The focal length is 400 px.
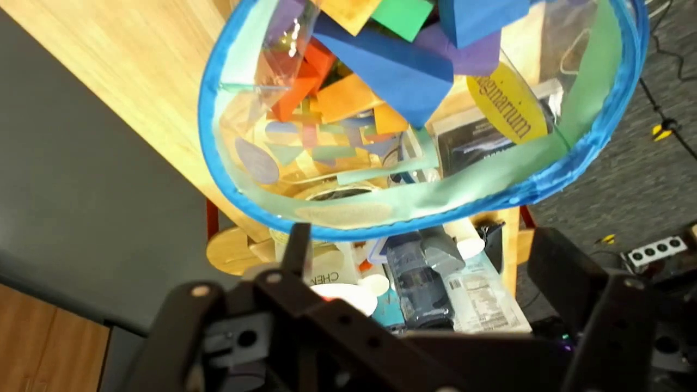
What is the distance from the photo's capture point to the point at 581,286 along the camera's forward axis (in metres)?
0.126

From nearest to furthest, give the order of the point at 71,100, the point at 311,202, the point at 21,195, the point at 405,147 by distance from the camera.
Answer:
the point at 311,202 < the point at 405,147 < the point at 71,100 < the point at 21,195

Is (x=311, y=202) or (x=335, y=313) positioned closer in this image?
(x=335, y=313)

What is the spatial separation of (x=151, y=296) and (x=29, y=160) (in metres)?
1.426

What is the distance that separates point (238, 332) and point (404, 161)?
41.6 centimetres

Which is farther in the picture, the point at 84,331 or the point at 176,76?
the point at 84,331

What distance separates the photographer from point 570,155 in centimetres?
34.2

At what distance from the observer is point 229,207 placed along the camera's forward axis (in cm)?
74.3

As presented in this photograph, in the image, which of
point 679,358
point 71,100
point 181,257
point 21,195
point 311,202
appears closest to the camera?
point 679,358

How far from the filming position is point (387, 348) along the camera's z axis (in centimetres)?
8.1

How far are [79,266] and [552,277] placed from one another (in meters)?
2.976

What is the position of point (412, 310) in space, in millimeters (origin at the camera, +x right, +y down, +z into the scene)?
(124, 223, 779)

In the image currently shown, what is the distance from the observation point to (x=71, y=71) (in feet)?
1.598

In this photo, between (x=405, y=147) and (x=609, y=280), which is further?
(x=405, y=147)

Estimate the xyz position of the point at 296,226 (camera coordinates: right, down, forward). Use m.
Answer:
(-0.020, 0.011, 0.148)

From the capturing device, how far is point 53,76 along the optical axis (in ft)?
5.071

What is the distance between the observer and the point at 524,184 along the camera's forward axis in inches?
14.50

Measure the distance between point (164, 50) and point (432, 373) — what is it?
525 millimetres

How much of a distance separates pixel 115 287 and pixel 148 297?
0.857 feet

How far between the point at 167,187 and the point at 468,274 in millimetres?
1716

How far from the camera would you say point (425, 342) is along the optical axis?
9.3 cm

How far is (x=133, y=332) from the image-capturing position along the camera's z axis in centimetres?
332.2

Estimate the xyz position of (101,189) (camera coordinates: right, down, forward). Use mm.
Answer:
(-1263, -36, 2041)
